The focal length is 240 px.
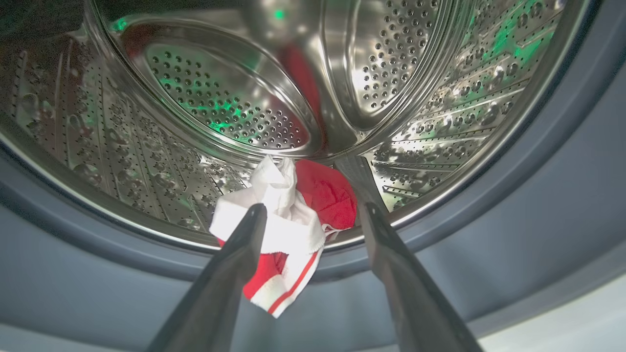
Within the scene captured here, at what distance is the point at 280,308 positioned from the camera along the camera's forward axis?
0.165 meters

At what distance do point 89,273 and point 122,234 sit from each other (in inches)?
1.23

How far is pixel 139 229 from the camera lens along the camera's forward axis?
6.72 inches

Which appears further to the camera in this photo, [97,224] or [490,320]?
[97,224]

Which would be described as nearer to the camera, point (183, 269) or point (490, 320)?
point (490, 320)

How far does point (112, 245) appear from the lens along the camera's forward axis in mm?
157

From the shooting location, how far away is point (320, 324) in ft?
0.528

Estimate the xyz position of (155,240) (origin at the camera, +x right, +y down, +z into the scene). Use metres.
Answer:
(-0.118, 0.052, 0.176)

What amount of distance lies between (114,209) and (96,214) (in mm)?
10

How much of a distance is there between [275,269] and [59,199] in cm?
14.6

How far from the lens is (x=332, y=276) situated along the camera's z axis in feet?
0.597

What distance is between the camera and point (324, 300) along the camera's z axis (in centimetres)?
17.2

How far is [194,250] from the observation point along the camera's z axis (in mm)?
184

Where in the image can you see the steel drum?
(220, 98)

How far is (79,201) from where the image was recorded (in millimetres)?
153

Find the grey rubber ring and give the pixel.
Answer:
(538, 195)

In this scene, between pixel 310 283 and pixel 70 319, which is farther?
pixel 310 283

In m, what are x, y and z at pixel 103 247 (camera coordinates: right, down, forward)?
(-0.138, 0.050, 0.152)

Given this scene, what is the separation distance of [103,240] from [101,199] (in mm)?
29
